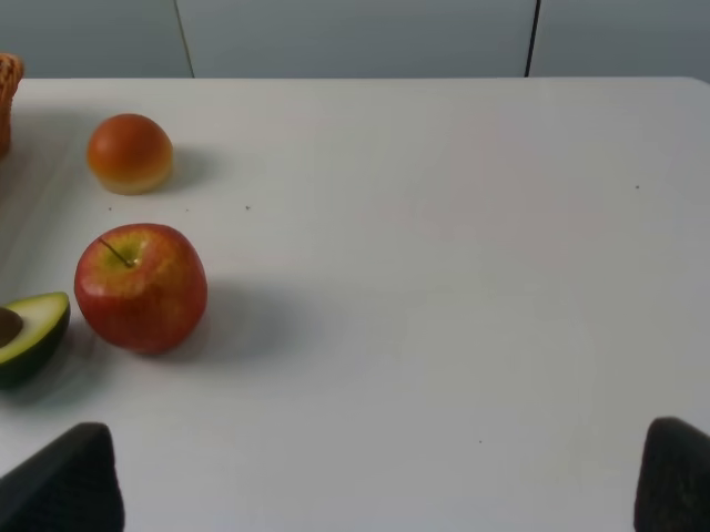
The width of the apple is 0.07 m.
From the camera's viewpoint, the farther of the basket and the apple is the basket.
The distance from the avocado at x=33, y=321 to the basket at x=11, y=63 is 0.25 m.
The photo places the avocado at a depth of 0.42 m.
